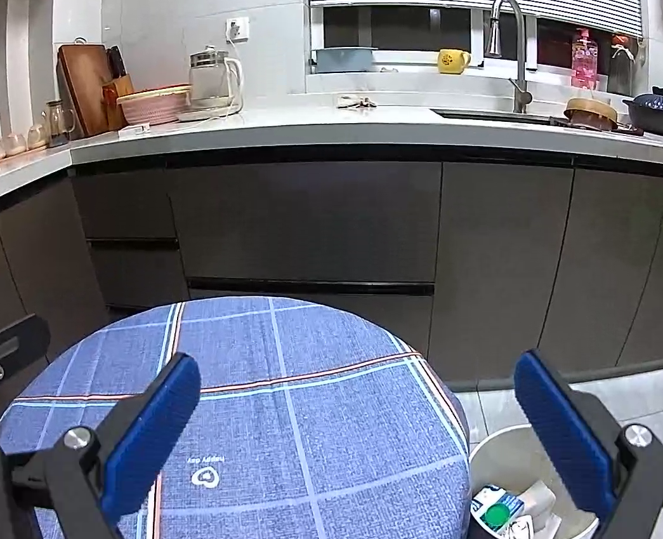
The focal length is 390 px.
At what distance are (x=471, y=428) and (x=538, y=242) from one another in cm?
56.2

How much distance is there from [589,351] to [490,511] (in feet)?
2.721

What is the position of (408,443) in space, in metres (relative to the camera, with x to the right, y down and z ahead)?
(0.074, 0.174, 0.357)

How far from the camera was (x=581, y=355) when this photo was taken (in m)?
1.032

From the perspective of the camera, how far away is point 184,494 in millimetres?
310

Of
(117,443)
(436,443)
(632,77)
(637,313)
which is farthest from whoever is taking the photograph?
(632,77)

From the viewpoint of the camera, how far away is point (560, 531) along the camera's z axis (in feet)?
1.365

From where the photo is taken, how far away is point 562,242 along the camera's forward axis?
872 millimetres

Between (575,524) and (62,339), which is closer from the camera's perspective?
(575,524)

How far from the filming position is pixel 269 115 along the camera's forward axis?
42.60 inches

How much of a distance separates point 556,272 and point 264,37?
1265 millimetres

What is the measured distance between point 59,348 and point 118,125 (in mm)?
849

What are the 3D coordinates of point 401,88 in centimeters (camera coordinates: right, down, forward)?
(24.7, -65.5, 129.5)

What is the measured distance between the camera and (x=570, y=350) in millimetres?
1026

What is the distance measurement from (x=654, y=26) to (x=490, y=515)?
1.817 meters

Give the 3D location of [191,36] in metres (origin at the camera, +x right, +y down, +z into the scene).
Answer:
(-0.565, -0.893, 1.261)

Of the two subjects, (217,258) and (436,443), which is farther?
(217,258)

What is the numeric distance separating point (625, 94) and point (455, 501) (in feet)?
5.562

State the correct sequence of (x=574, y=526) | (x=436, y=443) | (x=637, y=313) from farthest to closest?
1. (x=637, y=313)
2. (x=574, y=526)
3. (x=436, y=443)

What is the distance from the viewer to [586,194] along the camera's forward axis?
2.640 ft

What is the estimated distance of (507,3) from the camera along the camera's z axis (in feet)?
3.568

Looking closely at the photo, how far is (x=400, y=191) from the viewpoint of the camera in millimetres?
870

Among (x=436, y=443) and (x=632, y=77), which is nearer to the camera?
(x=436, y=443)
